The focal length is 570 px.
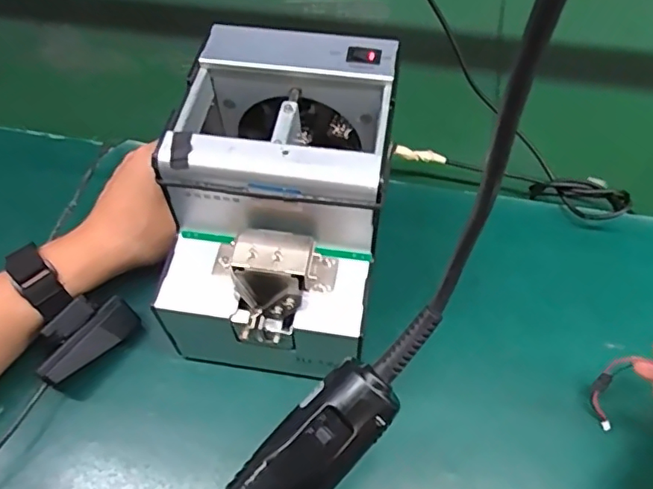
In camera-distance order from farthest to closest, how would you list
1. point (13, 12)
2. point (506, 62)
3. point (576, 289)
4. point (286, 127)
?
point (13, 12), point (506, 62), point (576, 289), point (286, 127)

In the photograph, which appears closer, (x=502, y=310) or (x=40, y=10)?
(x=502, y=310)

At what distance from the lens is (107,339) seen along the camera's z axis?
38.5 cm

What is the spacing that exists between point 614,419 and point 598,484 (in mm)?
43

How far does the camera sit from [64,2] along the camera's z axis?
2.188 feet

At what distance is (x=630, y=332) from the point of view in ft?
1.32

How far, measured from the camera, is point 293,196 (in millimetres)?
310

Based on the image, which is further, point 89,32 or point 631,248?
point 89,32

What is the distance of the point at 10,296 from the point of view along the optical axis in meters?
0.36

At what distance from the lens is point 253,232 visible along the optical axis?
1.094ft

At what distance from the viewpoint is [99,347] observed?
0.38 metres

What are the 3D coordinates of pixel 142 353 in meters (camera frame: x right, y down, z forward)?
(-0.131, 0.077, 0.399)

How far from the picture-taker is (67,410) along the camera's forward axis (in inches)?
14.64

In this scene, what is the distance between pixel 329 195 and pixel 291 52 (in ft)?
0.35

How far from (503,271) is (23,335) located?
339mm

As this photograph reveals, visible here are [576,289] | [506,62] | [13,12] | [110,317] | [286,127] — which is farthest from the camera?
[13,12]

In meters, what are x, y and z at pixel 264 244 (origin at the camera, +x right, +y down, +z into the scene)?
(-0.036, 0.000, 0.328)

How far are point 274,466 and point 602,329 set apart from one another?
0.26 metres

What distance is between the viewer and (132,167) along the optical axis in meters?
0.41

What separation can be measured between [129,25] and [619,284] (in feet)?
1.81

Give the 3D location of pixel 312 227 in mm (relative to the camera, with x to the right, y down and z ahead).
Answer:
(-8, -10, 334)

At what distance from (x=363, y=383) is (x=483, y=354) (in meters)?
0.16

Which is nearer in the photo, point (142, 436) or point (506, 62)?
point (142, 436)
